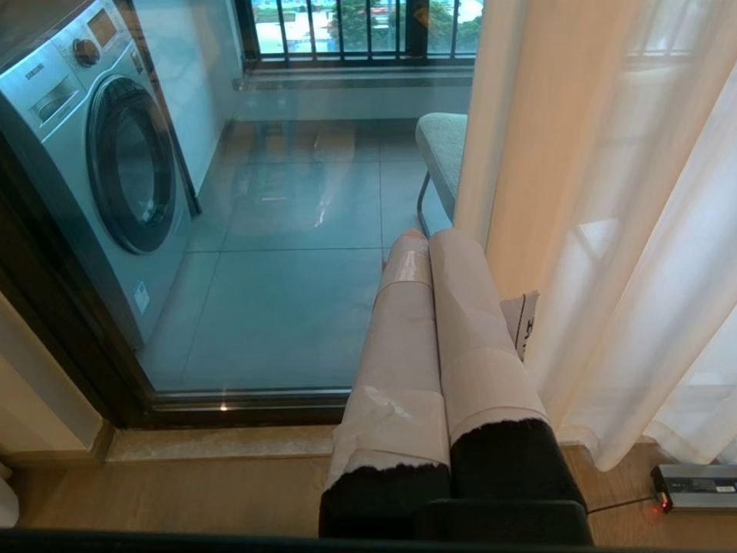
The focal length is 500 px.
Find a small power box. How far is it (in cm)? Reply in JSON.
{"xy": [699, 488], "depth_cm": 118.3}
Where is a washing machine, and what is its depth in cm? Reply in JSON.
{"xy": [68, 97], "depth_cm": 71.1}
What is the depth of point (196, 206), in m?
0.858
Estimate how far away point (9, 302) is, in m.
0.940
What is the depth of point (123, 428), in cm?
130.4
